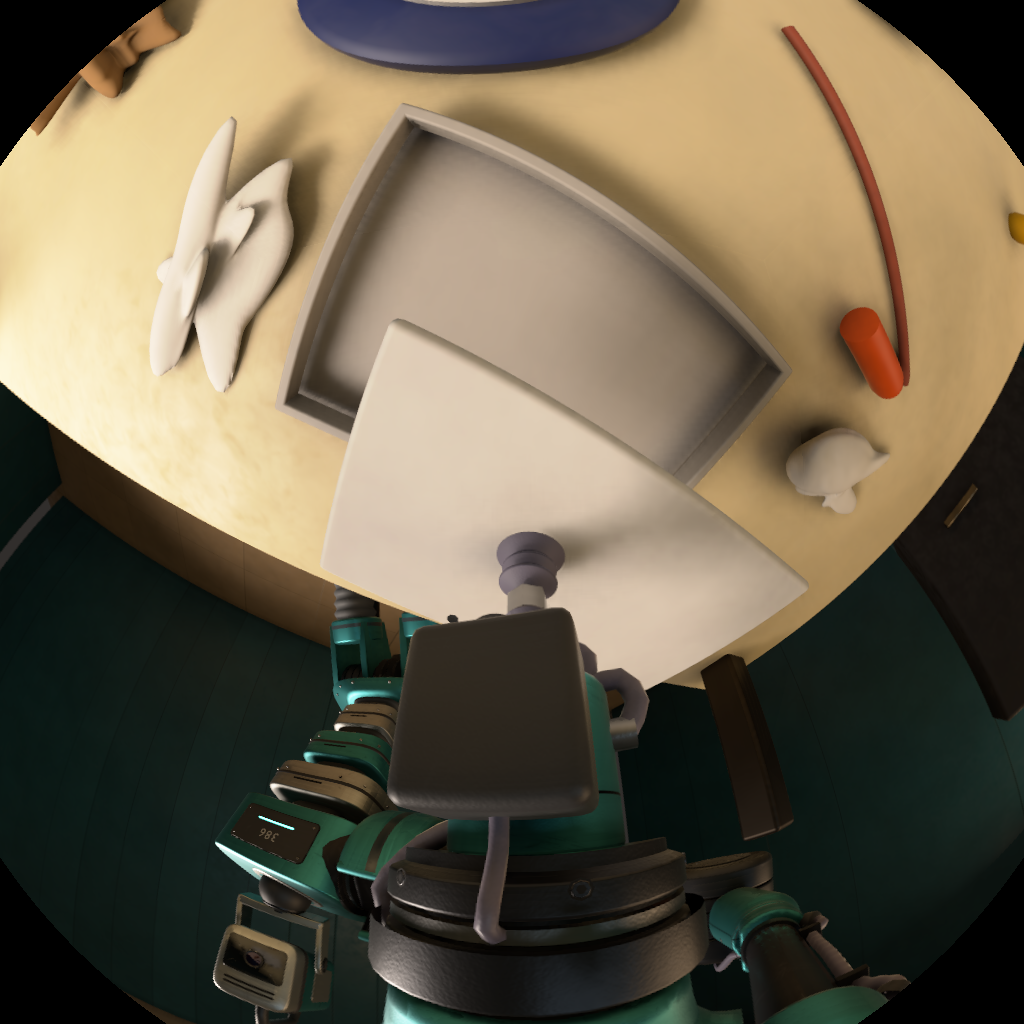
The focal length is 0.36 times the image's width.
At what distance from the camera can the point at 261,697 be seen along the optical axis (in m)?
1.53

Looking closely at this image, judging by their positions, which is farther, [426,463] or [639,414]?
[639,414]

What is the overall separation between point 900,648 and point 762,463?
1.85 metres

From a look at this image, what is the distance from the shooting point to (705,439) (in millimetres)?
239

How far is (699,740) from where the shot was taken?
5.839 feet

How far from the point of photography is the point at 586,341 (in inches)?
8.18

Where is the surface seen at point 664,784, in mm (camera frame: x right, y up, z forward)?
(980, -1751, 1803)

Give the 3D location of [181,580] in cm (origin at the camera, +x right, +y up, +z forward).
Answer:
(-204.8, -42.4, 163.8)

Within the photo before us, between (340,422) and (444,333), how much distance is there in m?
0.09

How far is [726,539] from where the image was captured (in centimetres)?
11.9

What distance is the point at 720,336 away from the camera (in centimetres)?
19.9

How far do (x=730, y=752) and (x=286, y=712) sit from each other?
81.77 inches

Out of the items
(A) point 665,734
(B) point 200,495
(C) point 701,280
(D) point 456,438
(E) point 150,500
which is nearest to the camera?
(D) point 456,438

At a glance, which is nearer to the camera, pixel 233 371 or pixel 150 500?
pixel 233 371

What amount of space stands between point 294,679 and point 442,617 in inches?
85.37

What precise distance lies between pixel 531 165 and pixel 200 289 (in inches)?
8.33

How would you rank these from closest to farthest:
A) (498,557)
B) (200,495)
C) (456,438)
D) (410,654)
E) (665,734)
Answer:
(410,654) → (456,438) → (498,557) → (200,495) → (665,734)

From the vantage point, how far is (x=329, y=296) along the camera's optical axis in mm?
184

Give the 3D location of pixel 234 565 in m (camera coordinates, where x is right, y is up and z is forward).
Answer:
(-1.450, -0.280, 1.557)

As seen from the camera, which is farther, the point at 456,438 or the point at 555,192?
the point at 555,192

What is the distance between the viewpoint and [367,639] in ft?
2.30

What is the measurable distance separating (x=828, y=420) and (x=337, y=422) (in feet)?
1.29

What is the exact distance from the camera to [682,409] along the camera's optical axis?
234 mm
